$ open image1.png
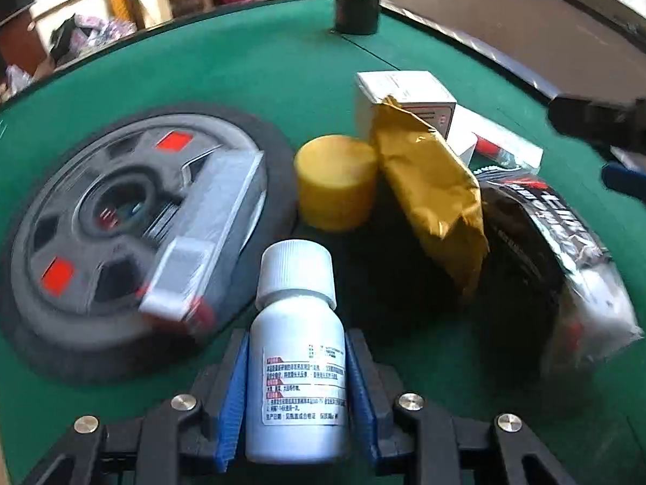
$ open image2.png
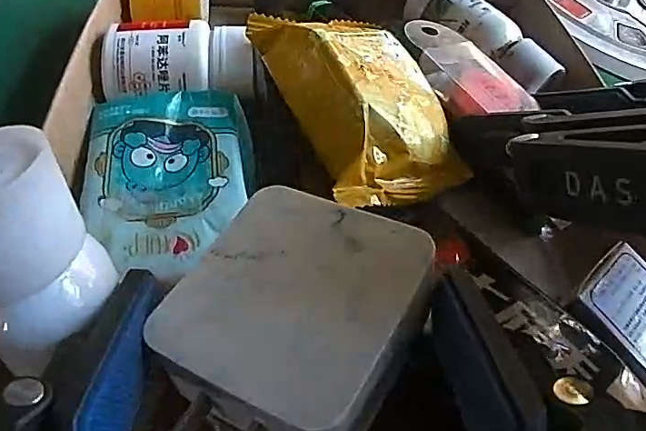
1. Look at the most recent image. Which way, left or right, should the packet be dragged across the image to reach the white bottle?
left
